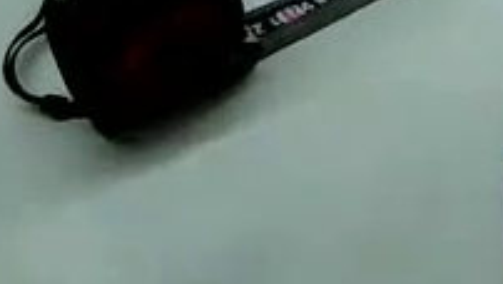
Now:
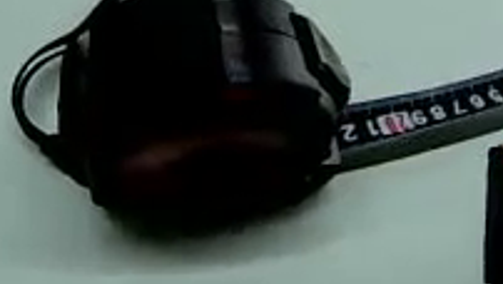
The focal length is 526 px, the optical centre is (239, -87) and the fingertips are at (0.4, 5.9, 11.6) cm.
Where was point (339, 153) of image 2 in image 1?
[255, 37]
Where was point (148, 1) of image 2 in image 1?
out of view
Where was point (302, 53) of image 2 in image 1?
out of view
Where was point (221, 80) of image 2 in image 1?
out of view
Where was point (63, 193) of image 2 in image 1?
[61, 138]
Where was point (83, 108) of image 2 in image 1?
[70, 38]
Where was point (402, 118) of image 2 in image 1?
[294, 9]
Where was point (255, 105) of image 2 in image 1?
out of view
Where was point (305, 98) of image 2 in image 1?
out of view
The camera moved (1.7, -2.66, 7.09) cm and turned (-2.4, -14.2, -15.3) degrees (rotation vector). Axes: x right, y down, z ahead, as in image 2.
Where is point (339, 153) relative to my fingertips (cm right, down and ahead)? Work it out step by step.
Same point in image 1: (255, 37)
Lens distortion: too large to triangulate
Depth by eye: about 17.6 cm
Right of the camera: about 3.7 cm
Down from the camera: about 8.8 cm
Offset = (right, down, depth) - fingertips = (3.7, 8.8, 17.6) - (0.4, 5.9, 11.6) = (3.3, 2.9, 6.0) cm
Between the fingers? no
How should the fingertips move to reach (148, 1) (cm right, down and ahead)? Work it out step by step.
Same point in image 1: out of view, so can't triangulate
Depth by eye: about 13.9 cm
Right of the camera = (x - centre x) * depth / focal length = (148 - 239) * 13.9 / 526 = -2.4 cm
Down from the camera = (y - centre y) * depth / focal length = (1 - (-87)) * 13.9 / 526 = 2.3 cm
Offset = (right, down, depth) - fingertips = (-2.4, 2.3, 13.9) - (0.4, 5.9, 11.6) = (-2.8, -3.6, 2.3) cm
Between the fingers? no
